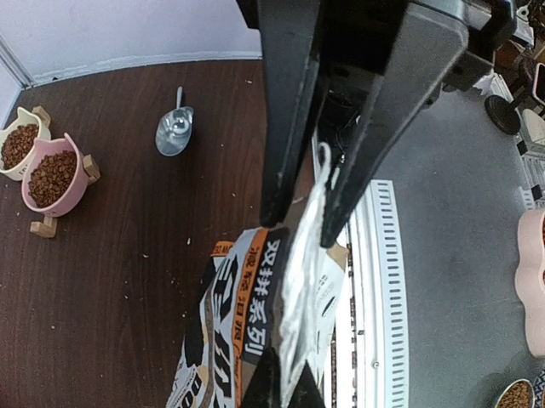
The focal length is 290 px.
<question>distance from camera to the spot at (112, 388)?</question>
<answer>309 millimeters</answer>
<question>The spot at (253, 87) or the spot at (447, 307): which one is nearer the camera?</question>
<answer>the spot at (447, 307)</answer>
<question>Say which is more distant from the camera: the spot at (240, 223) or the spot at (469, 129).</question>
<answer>the spot at (469, 129)</answer>
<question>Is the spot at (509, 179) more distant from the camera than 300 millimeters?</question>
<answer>yes</answer>
